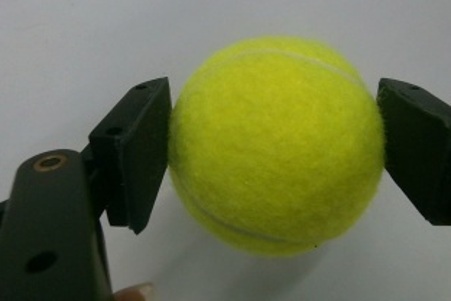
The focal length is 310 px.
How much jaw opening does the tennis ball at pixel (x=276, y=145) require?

That'd be about 68 mm.

